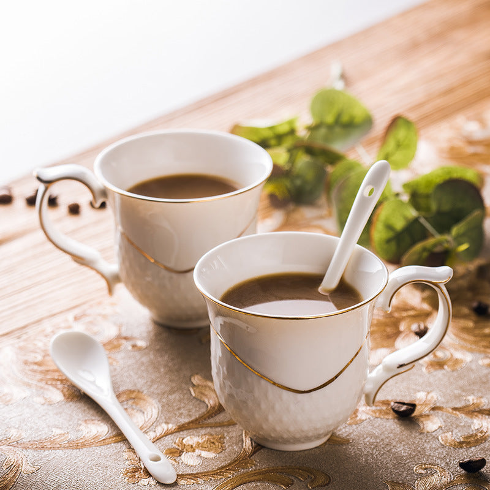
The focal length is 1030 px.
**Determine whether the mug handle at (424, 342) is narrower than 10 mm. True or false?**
False.

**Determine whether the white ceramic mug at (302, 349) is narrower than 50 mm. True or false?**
False.

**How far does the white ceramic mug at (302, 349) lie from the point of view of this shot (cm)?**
44.0 cm.

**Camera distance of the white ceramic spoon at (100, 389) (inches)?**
19.7 in.

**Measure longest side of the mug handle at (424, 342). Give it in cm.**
6.9 cm.

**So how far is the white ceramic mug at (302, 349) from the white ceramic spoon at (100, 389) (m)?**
0.116 m.

